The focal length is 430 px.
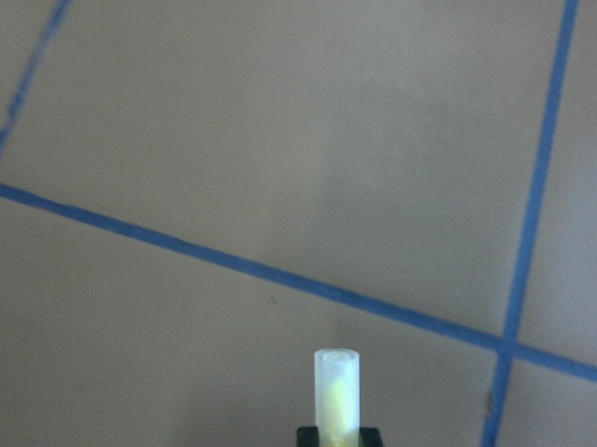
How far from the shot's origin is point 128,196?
32.5 centimetres

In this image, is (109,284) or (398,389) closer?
(398,389)

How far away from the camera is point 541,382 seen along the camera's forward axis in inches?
11.10

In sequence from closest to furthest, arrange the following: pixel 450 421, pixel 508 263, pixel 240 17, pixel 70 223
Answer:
pixel 450 421 → pixel 508 263 → pixel 70 223 → pixel 240 17

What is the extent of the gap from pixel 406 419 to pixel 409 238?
0.12m

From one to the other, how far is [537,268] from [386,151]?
0.13 metres

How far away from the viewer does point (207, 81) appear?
0.34 metres

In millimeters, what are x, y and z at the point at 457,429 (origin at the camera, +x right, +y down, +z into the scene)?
(102, 135, 278)

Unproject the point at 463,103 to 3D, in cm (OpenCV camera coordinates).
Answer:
(12.4, -9.0, 32.7)

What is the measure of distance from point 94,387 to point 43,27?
29.6cm

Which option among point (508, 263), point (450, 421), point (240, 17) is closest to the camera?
point (450, 421)

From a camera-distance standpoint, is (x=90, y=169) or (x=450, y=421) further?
(x=90, y=169)

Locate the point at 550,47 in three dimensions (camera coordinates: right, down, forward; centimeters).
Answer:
(19.5, -13.5, 33.3)

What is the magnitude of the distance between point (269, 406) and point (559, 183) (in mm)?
257

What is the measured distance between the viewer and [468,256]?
302mm

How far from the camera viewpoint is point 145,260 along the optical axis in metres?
0.31

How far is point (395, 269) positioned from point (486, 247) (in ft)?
0.22

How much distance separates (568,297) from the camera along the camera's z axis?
29.3cm

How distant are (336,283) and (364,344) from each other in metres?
0.04

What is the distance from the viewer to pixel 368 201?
315 millimetres

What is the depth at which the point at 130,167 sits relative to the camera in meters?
0.33

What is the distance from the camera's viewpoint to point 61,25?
1.185 ft

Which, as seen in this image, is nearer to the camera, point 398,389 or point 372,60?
point 398,389
